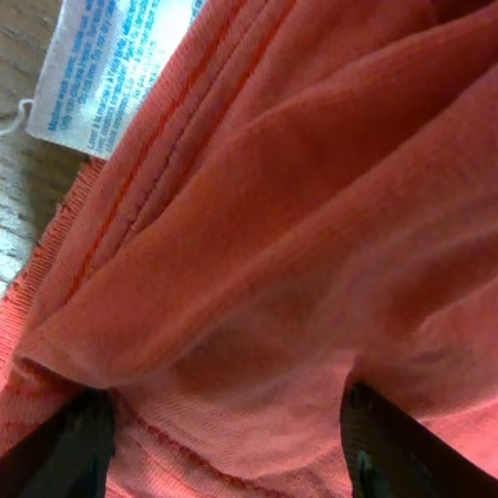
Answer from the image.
What is the current distance between the fingertips and the orange cloth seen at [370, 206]? Round it. Tell me briefly.
Distance is 2 inches.
With respect to the gripper, is the small white label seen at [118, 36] located on the left or on the right? Tell me briefly.
Pretty sure it's left.
Tell me the up/down offset of the small white label relative to the end effector's line of sight in the wrist image. Round it. Tell me briefly.
A correction of 3 inches up.
